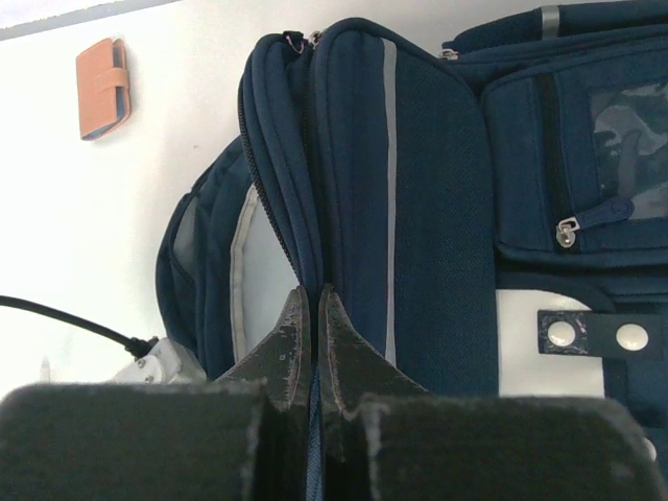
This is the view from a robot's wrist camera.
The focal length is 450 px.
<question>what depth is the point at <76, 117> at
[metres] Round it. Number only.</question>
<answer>0.55</answer>
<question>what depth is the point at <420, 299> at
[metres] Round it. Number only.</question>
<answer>0.27</answer>
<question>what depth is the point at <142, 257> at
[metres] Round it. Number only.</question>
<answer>0.49</answer>
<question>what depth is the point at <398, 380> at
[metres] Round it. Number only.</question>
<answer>0.08</answer>
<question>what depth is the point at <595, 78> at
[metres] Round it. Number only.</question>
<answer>0.28</answer>
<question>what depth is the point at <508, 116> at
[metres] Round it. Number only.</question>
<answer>0.31</answer>
